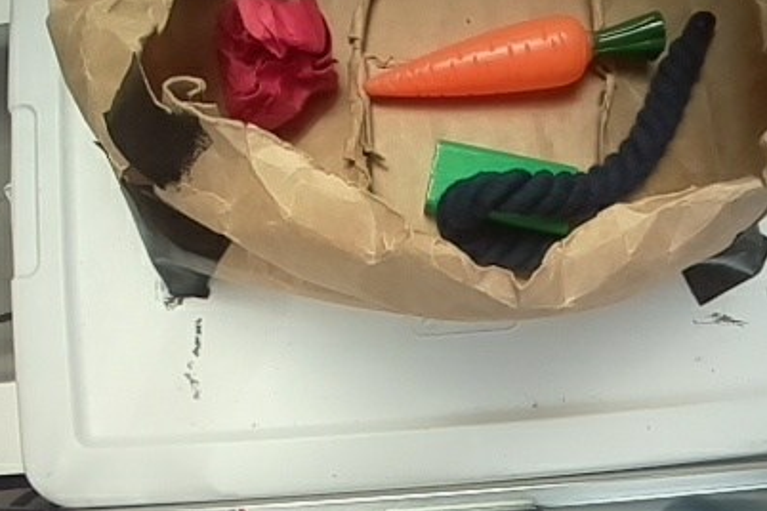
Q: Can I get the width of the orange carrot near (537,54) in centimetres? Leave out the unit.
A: 2.5
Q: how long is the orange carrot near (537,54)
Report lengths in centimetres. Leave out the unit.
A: 9.7
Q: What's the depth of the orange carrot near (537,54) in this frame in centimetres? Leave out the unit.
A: 26.3
